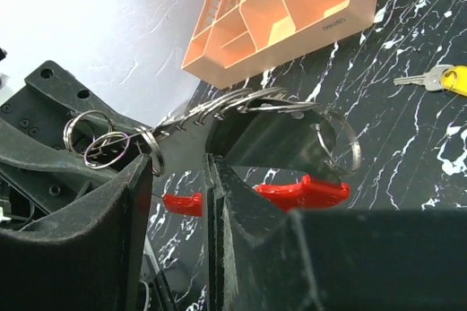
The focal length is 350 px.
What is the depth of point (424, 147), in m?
0.283
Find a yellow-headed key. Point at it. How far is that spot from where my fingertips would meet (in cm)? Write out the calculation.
Where the fingertips would meet: pixel (175, 159), depth ≈ 14.9 cm
Yellow-headed key: pixel (462, 80), depth ≈ 27.3 cm
Ahead = object depth - fingertip depth = 27.3 - 14.9 = 12.4 cm
Right of the fingertips ≈ 21.8 cm
Down from the fingertips ≈ -4.8 cm
Total distance = √(ahead² + right² + down²) = √(12.4² + 21.8² + (-4.8)²) = 25.5 cm
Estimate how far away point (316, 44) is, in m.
0.454
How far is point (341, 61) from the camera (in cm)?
41.1
